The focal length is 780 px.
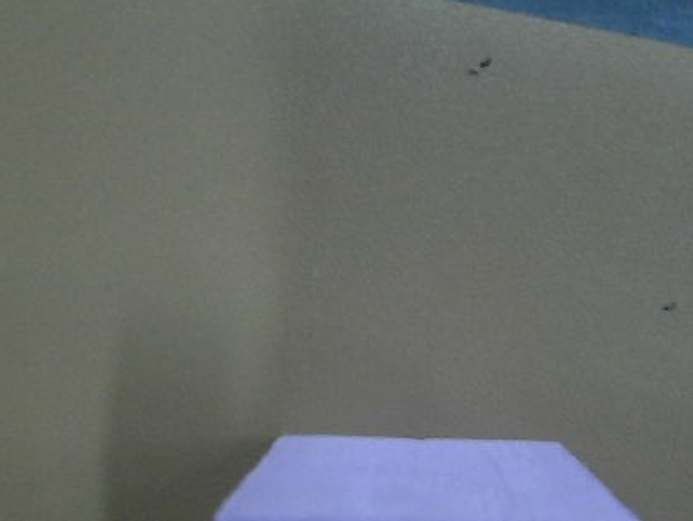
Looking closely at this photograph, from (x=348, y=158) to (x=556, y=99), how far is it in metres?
0.046

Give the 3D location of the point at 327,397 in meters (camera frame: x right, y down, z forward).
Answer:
(-0.004, 0.029, 0.167)

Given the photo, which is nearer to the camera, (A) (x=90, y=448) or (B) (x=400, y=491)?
(B) (x=400, y=491)

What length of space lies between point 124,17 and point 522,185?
3.59 inches

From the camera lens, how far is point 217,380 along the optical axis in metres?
0.169

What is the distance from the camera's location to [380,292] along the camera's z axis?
16.7 centimetres

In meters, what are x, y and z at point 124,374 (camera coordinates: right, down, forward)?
(-0.047, 0.024, 0.171)

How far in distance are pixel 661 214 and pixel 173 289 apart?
0.105 m

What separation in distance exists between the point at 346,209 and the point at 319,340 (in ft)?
0.093

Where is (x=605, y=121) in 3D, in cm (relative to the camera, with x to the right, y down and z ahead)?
(5.5, -3.0, 16.5)

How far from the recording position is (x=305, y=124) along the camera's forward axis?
0.170 metres

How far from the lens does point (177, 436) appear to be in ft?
0.555

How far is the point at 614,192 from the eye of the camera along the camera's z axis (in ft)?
0.539

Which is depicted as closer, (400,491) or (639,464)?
(400,491)

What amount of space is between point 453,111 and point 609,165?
35 mm

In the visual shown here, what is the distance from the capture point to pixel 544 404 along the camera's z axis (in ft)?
0.536

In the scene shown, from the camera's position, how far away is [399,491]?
0.120 metres

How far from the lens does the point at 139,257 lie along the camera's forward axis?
0.171m

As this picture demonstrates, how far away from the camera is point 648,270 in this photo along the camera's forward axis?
16.3 centimetres

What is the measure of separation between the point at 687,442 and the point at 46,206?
0.146 meters
